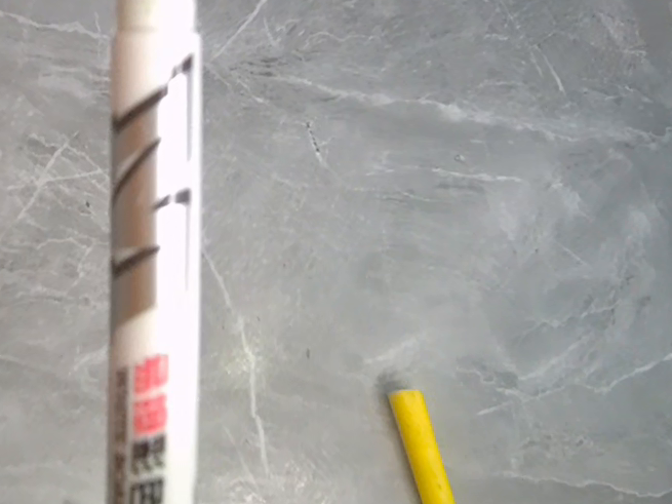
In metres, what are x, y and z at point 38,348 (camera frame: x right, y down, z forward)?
(-0.095, 0.030, 0.211)

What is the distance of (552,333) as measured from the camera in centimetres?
34.8

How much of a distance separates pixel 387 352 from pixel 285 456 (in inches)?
2.36

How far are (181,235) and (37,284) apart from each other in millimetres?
163

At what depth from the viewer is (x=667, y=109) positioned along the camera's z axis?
1.460 feet

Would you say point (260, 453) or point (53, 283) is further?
point (260, 453)

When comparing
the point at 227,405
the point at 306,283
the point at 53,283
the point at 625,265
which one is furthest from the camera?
the point at 625,265

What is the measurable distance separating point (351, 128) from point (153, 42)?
0.24 meters

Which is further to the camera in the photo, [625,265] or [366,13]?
[625,265]

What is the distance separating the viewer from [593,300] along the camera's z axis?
36.9 cm

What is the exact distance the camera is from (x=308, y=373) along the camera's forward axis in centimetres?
26.9

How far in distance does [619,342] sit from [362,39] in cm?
17.7

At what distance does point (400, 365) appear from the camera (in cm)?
29.5

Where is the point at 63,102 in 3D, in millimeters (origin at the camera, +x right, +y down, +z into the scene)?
(-98, -50, 232)

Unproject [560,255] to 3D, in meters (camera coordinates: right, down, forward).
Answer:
(0.099, -0.001, 0.364)

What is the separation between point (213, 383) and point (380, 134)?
0.13m

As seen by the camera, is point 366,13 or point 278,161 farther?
point 366,13

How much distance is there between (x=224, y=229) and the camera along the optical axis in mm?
260

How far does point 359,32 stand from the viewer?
1.065ft

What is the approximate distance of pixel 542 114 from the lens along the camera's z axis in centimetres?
38.3

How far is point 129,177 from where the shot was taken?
70mm

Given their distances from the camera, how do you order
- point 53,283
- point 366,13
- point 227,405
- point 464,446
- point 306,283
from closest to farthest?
point 53,283 → point 227,405 → point 306,283 → point 464,446 → point 366,13
